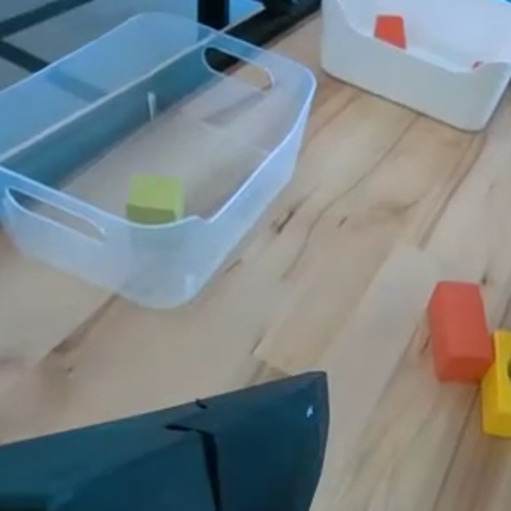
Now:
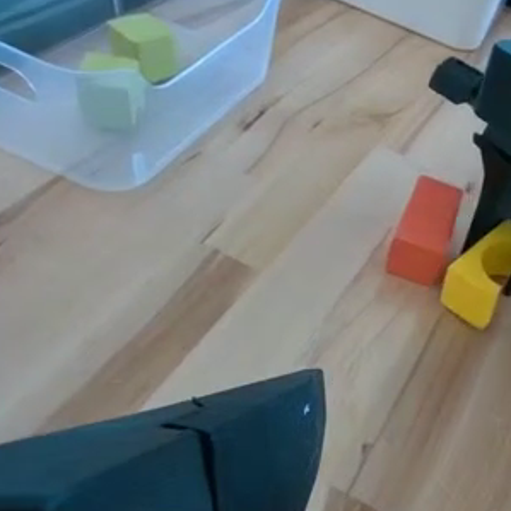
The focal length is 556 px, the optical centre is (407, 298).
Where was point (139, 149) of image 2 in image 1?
[190, 271]
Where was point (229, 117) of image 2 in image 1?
[263, 220]
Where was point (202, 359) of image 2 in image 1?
hidden
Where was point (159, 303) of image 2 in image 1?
hidden
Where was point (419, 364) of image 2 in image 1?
[452, 466]
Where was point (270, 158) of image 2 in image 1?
[303, 261]
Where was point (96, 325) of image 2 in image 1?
hidden
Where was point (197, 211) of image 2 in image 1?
[242, 322]
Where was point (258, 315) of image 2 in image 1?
hidden
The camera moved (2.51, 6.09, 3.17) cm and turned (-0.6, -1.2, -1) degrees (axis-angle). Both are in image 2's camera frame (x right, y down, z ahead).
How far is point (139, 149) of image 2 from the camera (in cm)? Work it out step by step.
Same point in image 1: (190, 271)
Lens distortion: small
With the camera's turn undone = (190, 271) rotated by (0.6, 1.2, 1) degrees = (204, 262)
Parallax in y = 262 - 149 = 113 px
Pixels from centre = 262 - 298 = -36 px
Depth = (focal length · move down - pixels from centre · move ahead) / parallax = (556 · 6.09 - (-36) · 3.17) / 113 = (3386.04 - (-114.12)) / 113 = 3500.16 / 113 = 31.0 cm
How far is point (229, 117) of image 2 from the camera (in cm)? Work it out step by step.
Same point in image 1: (263, 220)
Lens distortion: small
With the camera's turn undone = (263, 220) rotated by (0.6, 1.2, 1) degrees = (277, 212)
Parallax in y = 212 - 117 = 95 px
Pixels from centre = 212 - 298 = -86 px
Depth = (focal length · move down - pixels from centre · move ahead) / parallax = (556 · 6.09 - (-86) · 3.17) / 95 = (3386.04 - (-272.62)) / 95 = 3658.66 / 95 = 38.5 cm
